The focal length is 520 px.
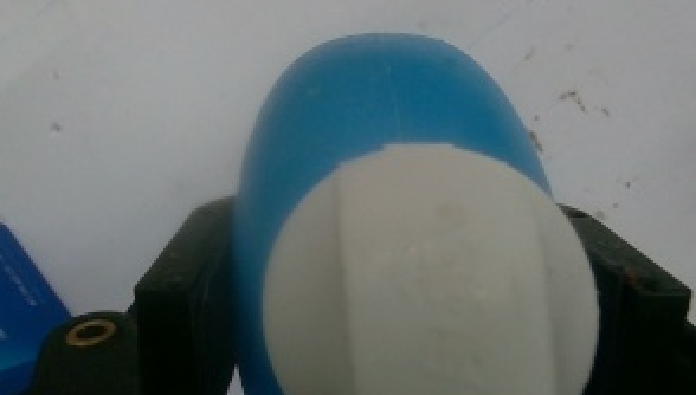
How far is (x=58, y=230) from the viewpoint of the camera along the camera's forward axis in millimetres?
282

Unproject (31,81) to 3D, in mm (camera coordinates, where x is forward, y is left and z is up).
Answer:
(293, 185, 68)

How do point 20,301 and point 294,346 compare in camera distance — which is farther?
point 20,301

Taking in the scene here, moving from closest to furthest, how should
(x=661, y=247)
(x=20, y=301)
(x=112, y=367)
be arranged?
1. (x=112, y=367)
2. (x=20, y=301)
3. (x=661, y=247)

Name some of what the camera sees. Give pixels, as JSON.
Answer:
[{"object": "blue bottle", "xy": [389, 138]}]

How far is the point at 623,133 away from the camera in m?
0.283

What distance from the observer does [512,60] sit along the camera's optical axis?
28.9 centimetres

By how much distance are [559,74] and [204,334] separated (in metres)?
0.269

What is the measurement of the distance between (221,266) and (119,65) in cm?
25.5

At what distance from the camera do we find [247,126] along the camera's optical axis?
0.942 ft

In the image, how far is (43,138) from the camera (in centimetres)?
28.9

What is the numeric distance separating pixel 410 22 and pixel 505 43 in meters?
0.054

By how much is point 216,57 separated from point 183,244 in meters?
0.232

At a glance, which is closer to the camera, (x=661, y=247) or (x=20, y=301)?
(x=20, y=301)

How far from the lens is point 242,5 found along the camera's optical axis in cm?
29.6

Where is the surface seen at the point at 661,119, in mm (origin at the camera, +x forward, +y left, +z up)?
(283, -171, 43)

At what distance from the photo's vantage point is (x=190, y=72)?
0.957ft

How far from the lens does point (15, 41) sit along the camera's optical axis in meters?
0.297
